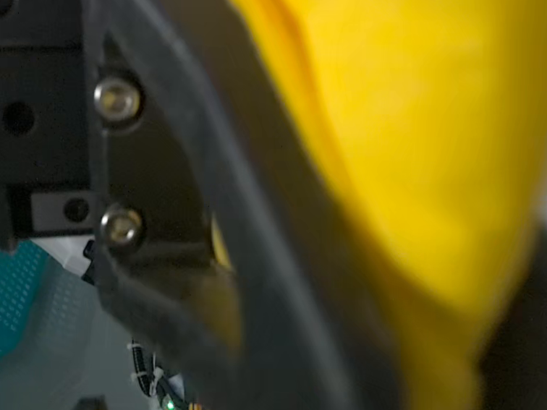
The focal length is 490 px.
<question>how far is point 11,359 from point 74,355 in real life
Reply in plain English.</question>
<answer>That's roughly 162 mm.</answer>
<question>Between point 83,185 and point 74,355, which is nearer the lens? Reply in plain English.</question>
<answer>It's point 83,185.</answer>
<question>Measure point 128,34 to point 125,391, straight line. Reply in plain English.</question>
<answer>Straight line: 489 mm.</answer>
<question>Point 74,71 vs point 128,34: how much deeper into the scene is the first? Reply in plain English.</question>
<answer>About 28 mm further away.</answer>
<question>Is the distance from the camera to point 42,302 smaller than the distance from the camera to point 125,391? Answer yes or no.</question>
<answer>no</answer>
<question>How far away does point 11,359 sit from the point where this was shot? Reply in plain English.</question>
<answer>That's 664 mm.</answer>
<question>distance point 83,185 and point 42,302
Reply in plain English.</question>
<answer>Estimated: 670 mm.</answer>
